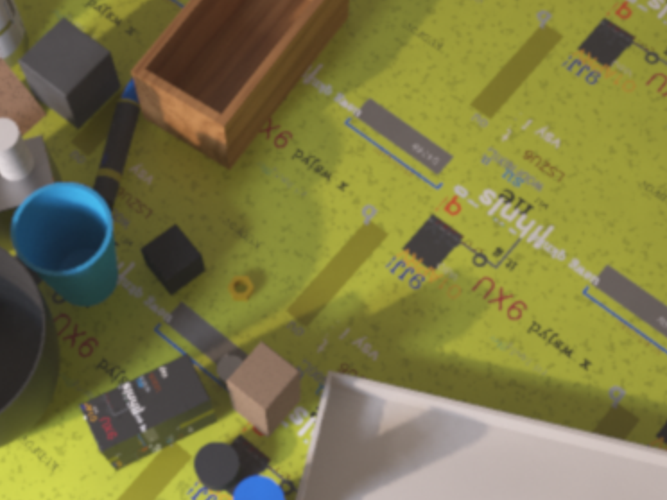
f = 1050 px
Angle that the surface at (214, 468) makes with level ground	0°
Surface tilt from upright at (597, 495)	90°
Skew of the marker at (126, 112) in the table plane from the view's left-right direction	80°
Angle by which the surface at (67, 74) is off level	0°
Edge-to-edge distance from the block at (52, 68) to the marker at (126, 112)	0.007 m
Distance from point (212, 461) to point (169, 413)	0.052 m
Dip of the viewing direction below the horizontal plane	67°
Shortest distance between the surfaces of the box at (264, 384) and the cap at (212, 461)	0.024 m
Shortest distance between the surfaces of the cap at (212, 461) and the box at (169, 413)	0.015 m
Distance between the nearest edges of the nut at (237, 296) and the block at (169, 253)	0.022 m
